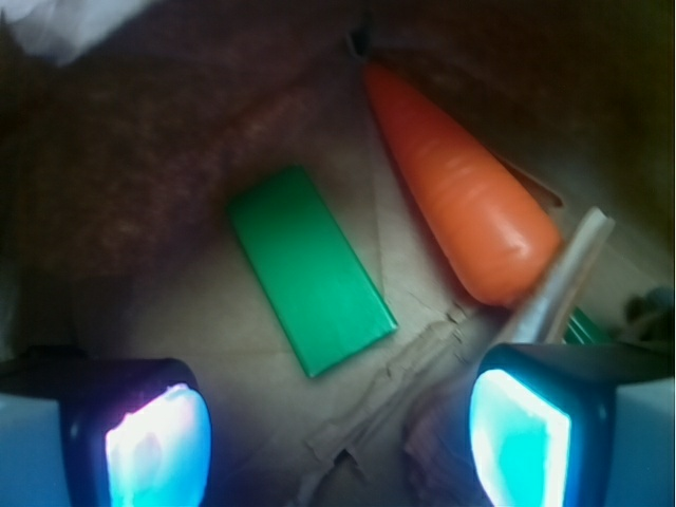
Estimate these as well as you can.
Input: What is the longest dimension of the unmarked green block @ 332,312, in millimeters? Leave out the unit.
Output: 61
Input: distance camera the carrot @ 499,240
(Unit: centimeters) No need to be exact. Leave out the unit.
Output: 9
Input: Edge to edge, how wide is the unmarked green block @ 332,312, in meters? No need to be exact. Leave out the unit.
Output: 0.03
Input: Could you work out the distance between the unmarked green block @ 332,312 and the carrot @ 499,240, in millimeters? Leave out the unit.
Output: 49
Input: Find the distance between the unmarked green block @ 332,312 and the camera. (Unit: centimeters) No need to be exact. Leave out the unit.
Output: 10
